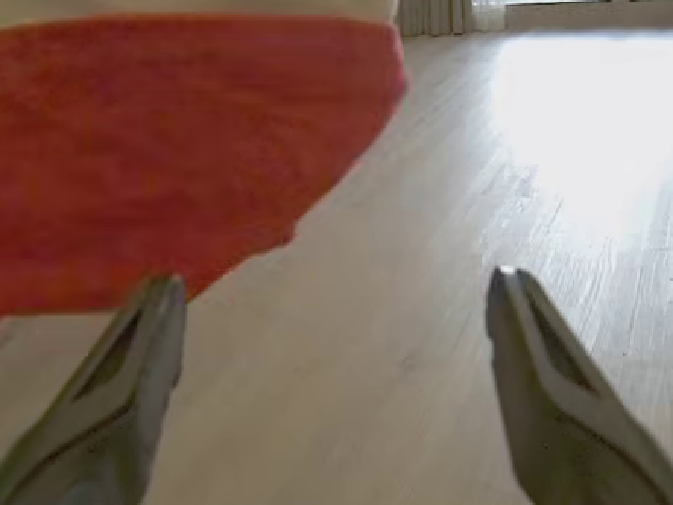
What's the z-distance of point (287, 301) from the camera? Close to 50.9 inches.
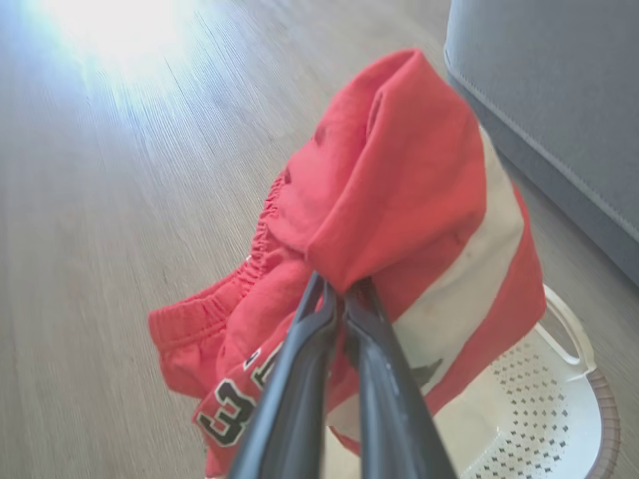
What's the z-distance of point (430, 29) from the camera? Close to 30.3 inches.
